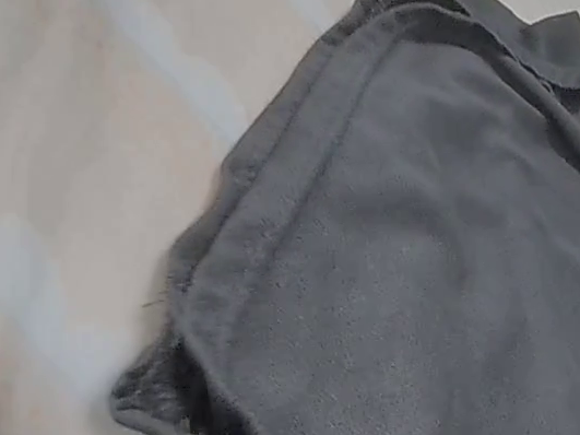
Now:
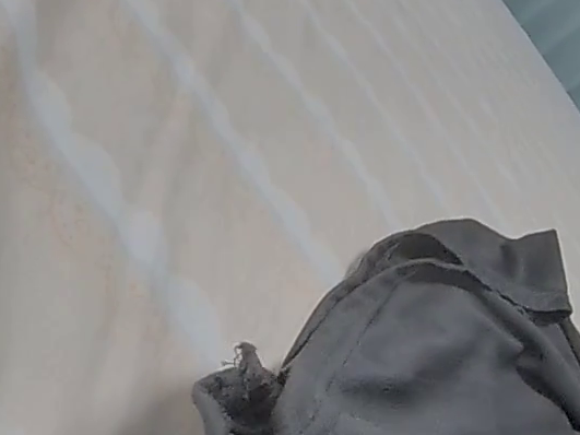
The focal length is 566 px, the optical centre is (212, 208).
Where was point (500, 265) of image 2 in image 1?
[518, 42]
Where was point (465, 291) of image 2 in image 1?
[480, 55]
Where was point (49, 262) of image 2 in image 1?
out of view
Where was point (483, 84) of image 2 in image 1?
out of view
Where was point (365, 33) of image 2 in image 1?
out of view
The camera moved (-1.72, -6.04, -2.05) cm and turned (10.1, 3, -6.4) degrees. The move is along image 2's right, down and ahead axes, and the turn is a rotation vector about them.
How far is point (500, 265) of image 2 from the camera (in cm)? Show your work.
Same point in image 1: (518, 42)
Lens distortion: too large to triangulate
Estimated depth: about 32.6 cm
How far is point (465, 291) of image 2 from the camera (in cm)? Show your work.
Same point in image 1: (480, 55)
Lens distortion: too large to triangulate
Estimated depth: about 28.1 cm
